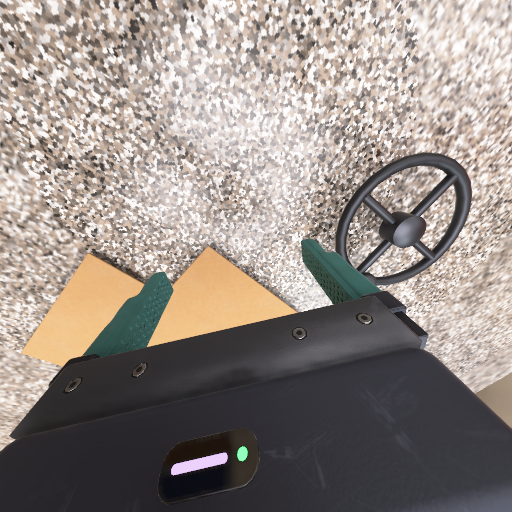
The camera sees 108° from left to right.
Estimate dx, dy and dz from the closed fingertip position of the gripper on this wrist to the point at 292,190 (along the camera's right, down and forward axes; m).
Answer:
(0.061, -0.088, 0.073)

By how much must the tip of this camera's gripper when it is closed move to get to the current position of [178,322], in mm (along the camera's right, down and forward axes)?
(-104, 95, 134)

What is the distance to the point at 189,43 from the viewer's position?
16.0 cm

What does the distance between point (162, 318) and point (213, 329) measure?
80 mm

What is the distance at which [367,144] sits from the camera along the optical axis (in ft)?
0.691

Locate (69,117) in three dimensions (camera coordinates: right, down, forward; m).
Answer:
(-0.175, -0.130, 0.172)

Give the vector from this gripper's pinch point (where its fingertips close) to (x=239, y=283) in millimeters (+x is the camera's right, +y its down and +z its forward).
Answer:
(-7, 31, 111)

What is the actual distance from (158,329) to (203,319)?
72 mm

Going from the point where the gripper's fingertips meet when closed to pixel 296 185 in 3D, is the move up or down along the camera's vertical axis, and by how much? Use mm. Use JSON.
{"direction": "up", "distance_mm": 93}

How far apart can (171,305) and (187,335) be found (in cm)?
6.5

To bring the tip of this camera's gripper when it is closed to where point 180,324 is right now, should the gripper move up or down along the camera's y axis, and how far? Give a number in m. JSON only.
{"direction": "down", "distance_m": 0.099}

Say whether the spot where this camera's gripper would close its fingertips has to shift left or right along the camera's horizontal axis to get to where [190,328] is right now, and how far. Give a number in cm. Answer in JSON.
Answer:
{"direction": "left", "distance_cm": 8.8}

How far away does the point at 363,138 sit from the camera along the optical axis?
20.7cm

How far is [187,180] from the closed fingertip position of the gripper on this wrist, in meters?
0.124

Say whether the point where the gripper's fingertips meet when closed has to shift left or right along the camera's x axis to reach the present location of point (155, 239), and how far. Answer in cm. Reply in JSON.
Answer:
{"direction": "left", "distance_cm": 11.0}

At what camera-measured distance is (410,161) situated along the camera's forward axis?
17.0 cm

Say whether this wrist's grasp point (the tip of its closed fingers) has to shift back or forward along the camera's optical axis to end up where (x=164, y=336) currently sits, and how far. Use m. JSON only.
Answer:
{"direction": "forward", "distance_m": 0.144}

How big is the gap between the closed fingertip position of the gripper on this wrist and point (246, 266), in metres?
0.113

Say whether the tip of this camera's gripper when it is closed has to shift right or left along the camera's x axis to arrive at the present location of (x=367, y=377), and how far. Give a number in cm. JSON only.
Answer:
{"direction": "right", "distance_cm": 4.2}

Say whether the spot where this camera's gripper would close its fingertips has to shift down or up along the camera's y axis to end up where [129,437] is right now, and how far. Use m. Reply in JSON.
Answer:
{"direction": "down", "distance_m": 0.032}
